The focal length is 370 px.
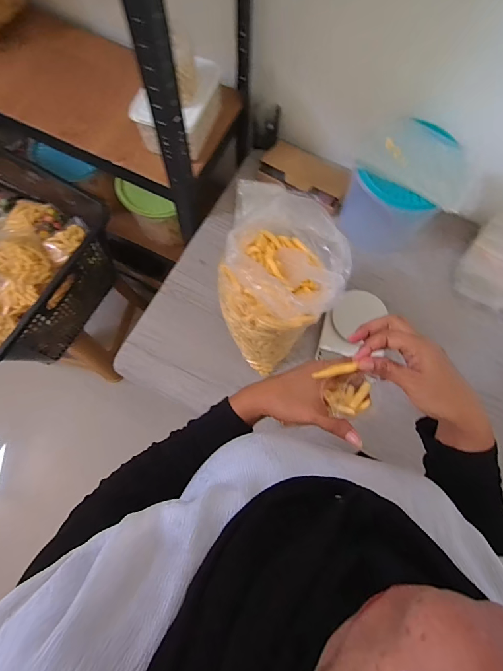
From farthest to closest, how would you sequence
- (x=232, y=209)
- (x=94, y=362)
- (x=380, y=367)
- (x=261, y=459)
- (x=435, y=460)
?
(x=94, y=362) > (x=232, y=209) > (x=435, y=460) > (x=380, y=367) > (x=261, y=459)

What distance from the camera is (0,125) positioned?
102.4 centimetres

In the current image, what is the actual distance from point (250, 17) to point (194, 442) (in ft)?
2.56

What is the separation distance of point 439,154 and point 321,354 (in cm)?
43.1

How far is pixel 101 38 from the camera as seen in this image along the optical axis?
93.3cm

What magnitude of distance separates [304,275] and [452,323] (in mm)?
447

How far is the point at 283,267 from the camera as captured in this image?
22.98 inches

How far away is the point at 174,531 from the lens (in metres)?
0.25

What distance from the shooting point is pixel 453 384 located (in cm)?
36.9

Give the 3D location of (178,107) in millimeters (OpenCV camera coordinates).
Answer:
(-119, -372, 601)

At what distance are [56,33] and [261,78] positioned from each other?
566 mm

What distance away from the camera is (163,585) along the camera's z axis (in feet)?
0.71

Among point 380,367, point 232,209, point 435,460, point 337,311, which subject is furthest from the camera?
point 232,209

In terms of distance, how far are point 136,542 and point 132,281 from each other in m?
1.26

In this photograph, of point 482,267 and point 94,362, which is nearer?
point 482,267

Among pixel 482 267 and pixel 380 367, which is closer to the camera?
pixel 380 367

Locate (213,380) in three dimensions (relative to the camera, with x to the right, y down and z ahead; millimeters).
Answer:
(-78, 91, 752)

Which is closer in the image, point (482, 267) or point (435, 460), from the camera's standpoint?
point (435, 460)

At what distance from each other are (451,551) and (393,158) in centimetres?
63.3

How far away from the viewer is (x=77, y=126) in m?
0.81

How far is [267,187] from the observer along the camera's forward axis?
826 mm

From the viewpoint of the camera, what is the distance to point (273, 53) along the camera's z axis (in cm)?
78.3

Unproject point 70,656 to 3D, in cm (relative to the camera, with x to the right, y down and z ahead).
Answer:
(-8.4, 14.9, 17.1)
